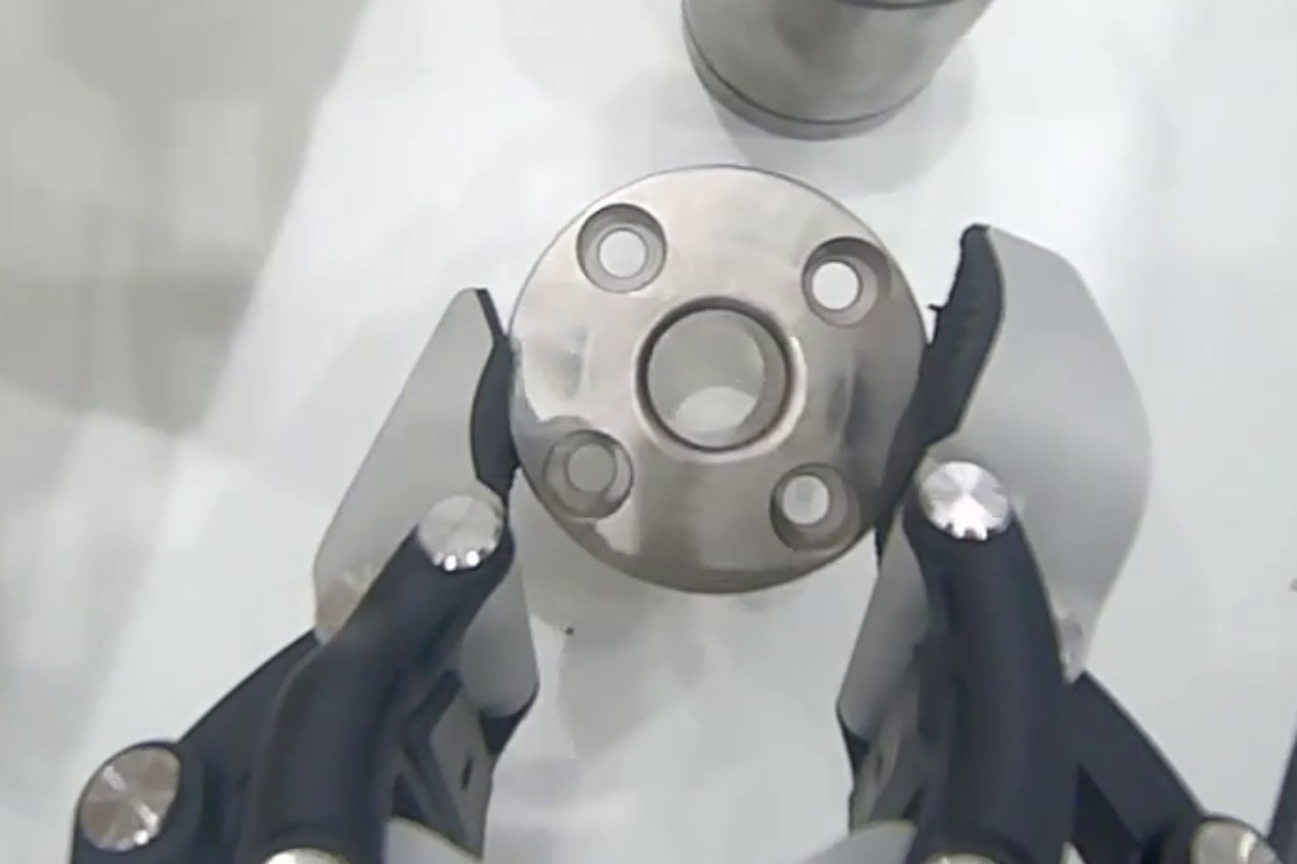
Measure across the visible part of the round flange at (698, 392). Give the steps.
True span ≈ 5.4 cm
Endpoints: (637, 577), (772, 174)
Span in the image = sqrt((772 - 637)^2 + (577 - 174)^2) = 425 px
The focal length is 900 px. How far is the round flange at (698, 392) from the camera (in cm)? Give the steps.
Distance from the camera = focal length * true span / span in the image = 900 * 5.4 / 425 = 11.4 cm
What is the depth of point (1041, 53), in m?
0.174
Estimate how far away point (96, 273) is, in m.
0.172
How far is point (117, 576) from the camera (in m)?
0.165
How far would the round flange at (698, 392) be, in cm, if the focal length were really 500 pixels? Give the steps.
Distance from the camera = focal length * true span / span in the image = 500 * 5.4 / 425 = 6.4 cm
